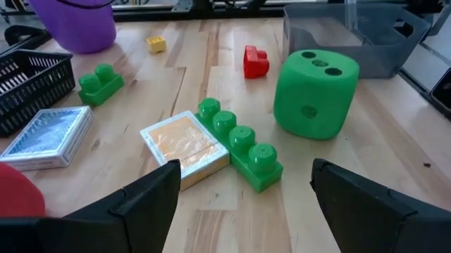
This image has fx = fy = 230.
Operator: Suppose this picture is shown in a mirrored, selfie-style preview. Does the long green brick seen at (x=256, y=164) appear on the left or right side of the blue-backed card pack seen at (x=43, y=147)?
Robot: left
Operator: If the gripper drifted off the long green brick seen at (x=256, y=164) and ended up over the blue-backed card pack seen at (x=43, y=147), which way did it drift, left or right?
Robot: left
Operator: First claim: the yellow brick seen at (x=156, y=41) is not nearer the camera than the blue-backed card pack seen at (x=43, y=147). Second claim: the blue-backed card pack seen at (x=43, y=147) is not nearer the camera than the yellow brick seen at (x=156, y=41). Which is mistaken, the second claim or the first claim?
Robot: the second claim
Operator: If this were one lens of a stereo pair, which would show the smaller disparity between left and right images: the long green brick seen at (x=256, y=164) or the yellow brick seen at (x=156, y=41)?
Robot: the yellow brick
